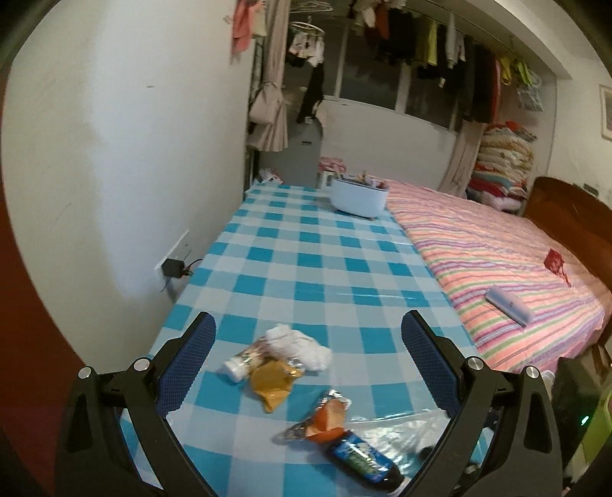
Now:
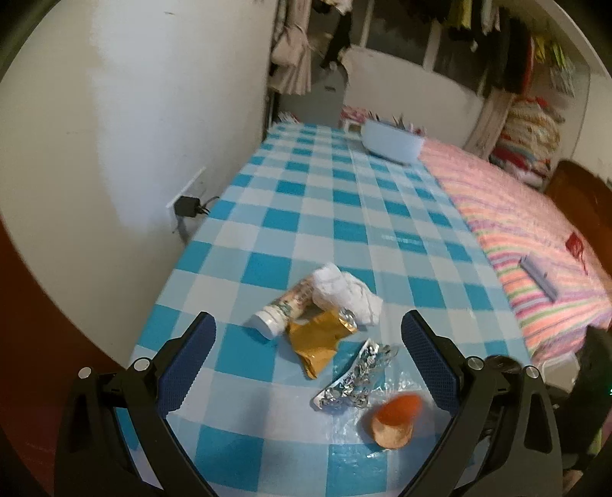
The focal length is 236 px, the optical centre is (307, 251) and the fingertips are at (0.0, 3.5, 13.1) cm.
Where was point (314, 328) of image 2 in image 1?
[270, 374]
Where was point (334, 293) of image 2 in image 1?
[284, 346]
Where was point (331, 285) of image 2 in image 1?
[280, 340]
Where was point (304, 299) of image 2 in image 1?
[262, 352]
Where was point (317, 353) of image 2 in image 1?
[273, 393]
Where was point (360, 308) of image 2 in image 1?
[308, 358]
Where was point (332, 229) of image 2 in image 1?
[293, 291]
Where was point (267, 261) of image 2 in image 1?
[236, 321]
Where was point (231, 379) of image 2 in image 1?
[207, 411]
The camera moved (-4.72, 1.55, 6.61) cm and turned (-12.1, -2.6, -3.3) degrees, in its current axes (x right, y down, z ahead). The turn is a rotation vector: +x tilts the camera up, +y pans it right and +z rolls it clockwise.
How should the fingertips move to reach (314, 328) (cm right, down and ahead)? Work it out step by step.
Same point in image 1: (270, 374)
Lens distortion: too large to triangulate
Depth ≈ 19.8 cm
Right of the camera ≈ 0.6 cm
Down from the camera ≈ 6.7 cm
Offset = (right, down, depth) - fingertips = (0.6, 6.7, 19.8) - (0.0, 3.5, 13.1) = (0.6, 3.2, 6.7) cm
Between the fingers? no
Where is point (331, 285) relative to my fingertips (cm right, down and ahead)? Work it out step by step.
Same point in image 1: (280, 340)
Lens distortion: small
Corrected for the turn = (280, 340) rotated by (12.1, 2.6, 3.3) degrees = (289, 285)
Shift in x = 289 - 331 = -42 px
Pixels from centre = 289 - 307 = -18 px
Depth = (focal length * move right - pixels from centre * move ahead) / shift = (236 * (-4.72) - (-18) * 6.61) / (-42) = (-1113.92 - (-118.98)) / (-42) = -994.94 / (-42) = 23.7 cm
Right of the camera = (x - centre x) * depth / focal length = (331 - 307) * 23.7 / 236 = 2.4 cm
Down from the camera = (y - centre y) * depth / focal length = (285 - 251) * 23.7 / 236 = 3.4 cm
Offset = (right, down, depth) - fingertips = (2.4, 3.4, 23.7) - (0.0, 3.5, 13.1) = (2.4, -0.1, 10.6) cm
Between the fingers? no
